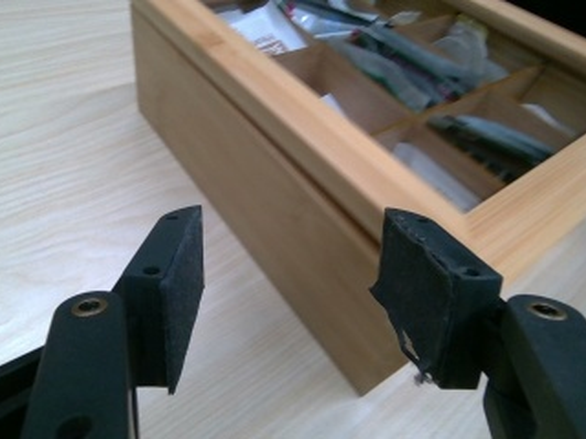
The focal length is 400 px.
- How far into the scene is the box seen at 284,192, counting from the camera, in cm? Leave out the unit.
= 16.6
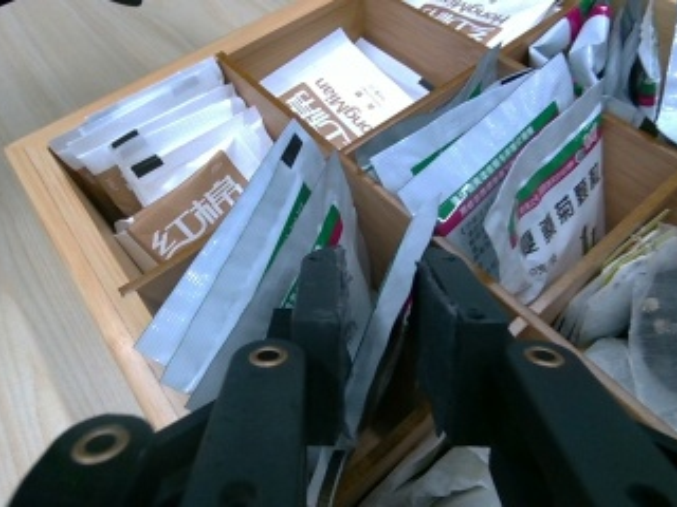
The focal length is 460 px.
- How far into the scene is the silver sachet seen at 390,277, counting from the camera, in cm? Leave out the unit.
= 9.2
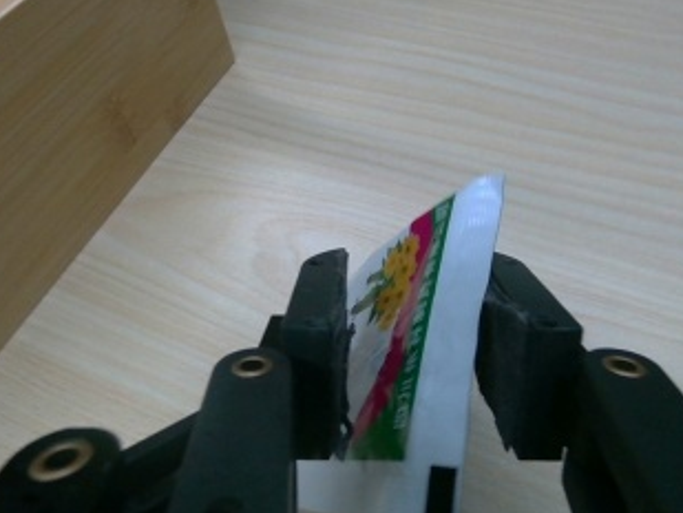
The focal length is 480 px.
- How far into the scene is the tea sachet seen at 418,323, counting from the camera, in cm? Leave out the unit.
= 7.9
